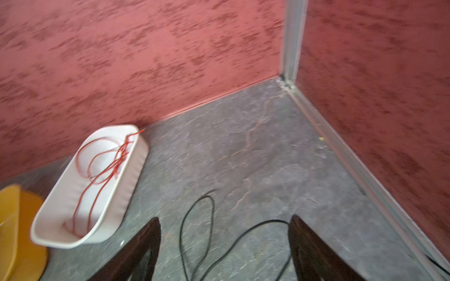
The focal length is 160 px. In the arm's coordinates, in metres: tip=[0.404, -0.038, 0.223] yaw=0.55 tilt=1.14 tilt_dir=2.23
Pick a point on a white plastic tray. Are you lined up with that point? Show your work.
White plastic tray: at (50, 234)
Spot straight below the gripper: (253, 252)
Error right in the image ≈ -0.382 m
Error up in the image ≈ 0.034 m
Image right, in the arm's axes = (cos(yaw), sin(yaw)) = (cos(0.55), sin(0.55)) = (0.853, 0.523)
Image up, in the arm's axes = (-sin(yaw), cos(yaw)) = (-0.523, 0.853)
Move = error right × image right + error up × image up = -0.382 × (0.853, 0.523) + 0.034 × (-0.523, 0.853) = (-0.344, -0.171) m
Goal = tip + move = (0.404, -0.038) + (-0.344, -0.171) = (0.060, -0.209) m
Distance to move = √((-0.344)² + (-0.171)²) = 0.384 m
Lined up (within 0.02 m)? 0.384 ≥ 0.02, so no
